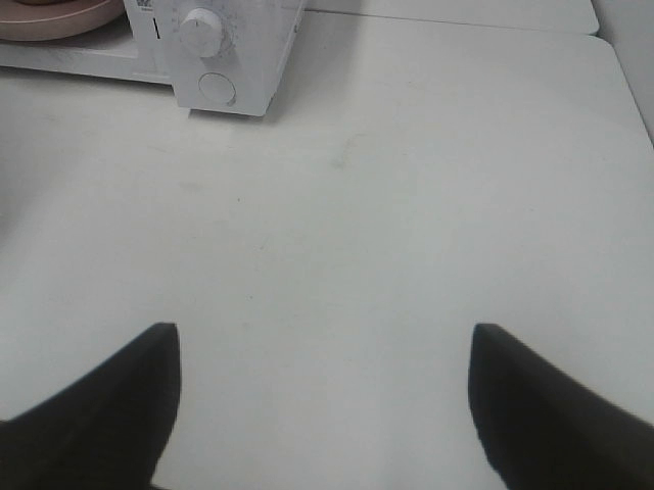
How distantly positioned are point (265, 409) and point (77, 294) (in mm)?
178

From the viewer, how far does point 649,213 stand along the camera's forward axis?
1.532 ft

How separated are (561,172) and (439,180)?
120 millimetres

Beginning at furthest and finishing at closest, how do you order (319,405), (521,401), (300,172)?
(300,172) → (319,405) → (521,401)

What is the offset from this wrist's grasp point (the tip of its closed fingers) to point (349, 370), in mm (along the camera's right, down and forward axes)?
(16, 72, 243)

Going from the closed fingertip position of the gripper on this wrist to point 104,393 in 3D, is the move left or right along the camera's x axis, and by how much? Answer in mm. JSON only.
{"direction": "left", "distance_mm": 36}

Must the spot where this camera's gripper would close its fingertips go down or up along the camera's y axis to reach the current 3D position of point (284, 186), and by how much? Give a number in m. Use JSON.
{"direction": "up", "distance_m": 0.068}

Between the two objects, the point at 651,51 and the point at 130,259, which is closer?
the point at 130,259

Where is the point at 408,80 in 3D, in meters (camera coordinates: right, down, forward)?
(0.093, -0.167, 0.589)

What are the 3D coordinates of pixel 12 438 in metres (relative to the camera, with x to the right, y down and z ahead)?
(-0.043, 0.029, 0.070)

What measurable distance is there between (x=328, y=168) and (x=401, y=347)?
0.638 ft

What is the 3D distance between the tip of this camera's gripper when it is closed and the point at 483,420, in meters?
0.037

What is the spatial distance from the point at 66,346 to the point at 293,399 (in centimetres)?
17.1

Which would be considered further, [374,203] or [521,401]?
[374,203]

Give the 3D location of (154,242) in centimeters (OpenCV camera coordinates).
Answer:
(-14.7, 1.5, 43.4)

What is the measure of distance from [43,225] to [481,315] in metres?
0.374

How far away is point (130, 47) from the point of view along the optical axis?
515 mm

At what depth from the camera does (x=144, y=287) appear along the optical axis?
407 mm

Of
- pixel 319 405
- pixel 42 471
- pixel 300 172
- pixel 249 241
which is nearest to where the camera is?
pixel 42 471

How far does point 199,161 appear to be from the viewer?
0.498m

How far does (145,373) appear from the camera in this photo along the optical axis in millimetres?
95

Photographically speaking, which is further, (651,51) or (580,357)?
(651,51)

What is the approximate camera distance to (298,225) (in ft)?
1.473

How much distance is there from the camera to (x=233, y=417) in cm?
34.3

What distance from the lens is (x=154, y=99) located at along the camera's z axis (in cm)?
55.7

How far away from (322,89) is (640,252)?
35.1cm

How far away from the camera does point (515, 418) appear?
3.89 inches
